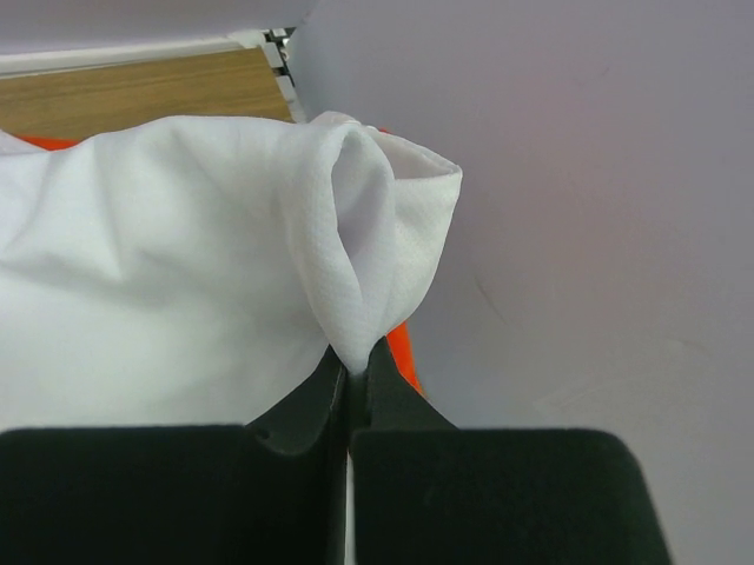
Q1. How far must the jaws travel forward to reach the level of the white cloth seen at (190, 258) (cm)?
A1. 2.3 centimeters.

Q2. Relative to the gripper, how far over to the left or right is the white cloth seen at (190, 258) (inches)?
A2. 2.2 inches left.

